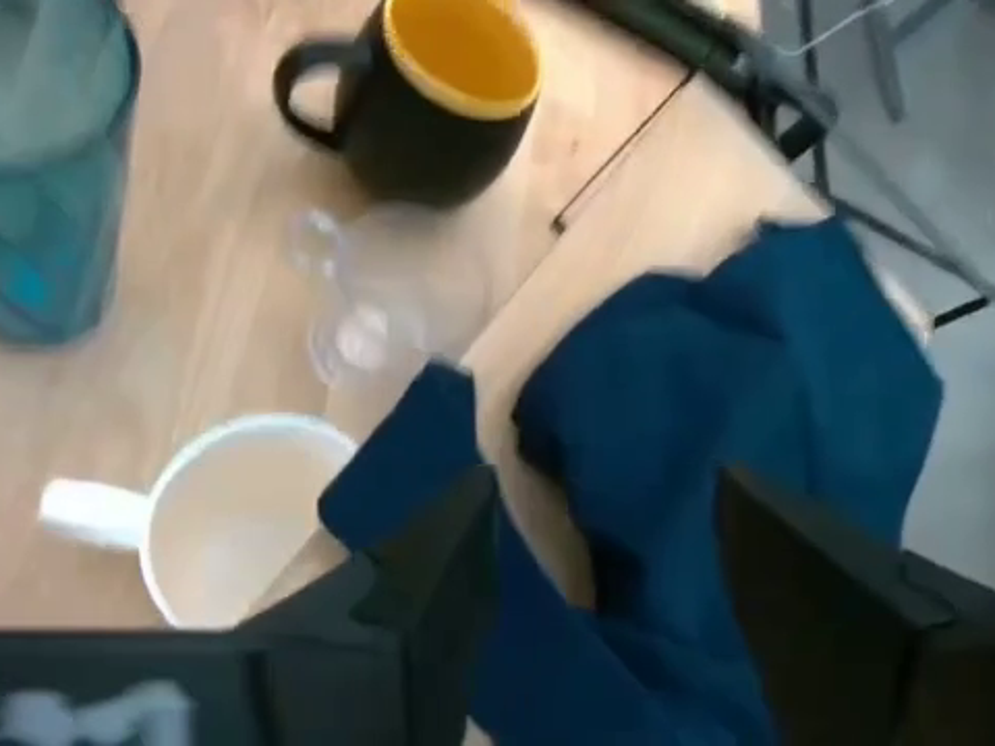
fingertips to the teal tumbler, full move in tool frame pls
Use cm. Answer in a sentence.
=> The fingertips need to go 16.0 cm left, 7.0 cm up and 10.6 cm forward.
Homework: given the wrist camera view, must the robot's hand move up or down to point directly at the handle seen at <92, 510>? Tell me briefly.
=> Direction: down.
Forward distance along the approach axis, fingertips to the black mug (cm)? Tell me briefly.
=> Roughly 26.2 cm ahead of the tips.
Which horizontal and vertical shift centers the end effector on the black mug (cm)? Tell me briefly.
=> 6.1 cm left and 8.3 cm up in the tool frame.
